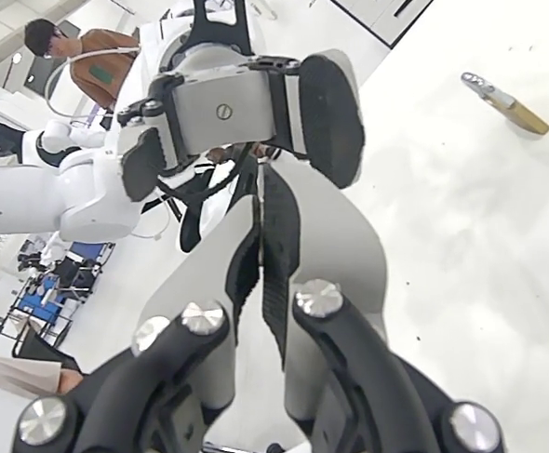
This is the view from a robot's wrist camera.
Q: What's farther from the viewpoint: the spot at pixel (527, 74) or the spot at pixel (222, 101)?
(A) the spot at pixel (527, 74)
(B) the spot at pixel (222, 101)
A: A
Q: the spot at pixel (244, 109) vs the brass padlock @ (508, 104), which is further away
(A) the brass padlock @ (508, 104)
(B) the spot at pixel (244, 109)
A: A
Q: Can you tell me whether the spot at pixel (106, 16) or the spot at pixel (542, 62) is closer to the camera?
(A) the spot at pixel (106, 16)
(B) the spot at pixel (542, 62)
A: B
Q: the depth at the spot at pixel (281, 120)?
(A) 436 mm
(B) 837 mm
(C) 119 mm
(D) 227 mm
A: D
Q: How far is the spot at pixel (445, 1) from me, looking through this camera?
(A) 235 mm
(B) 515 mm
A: B
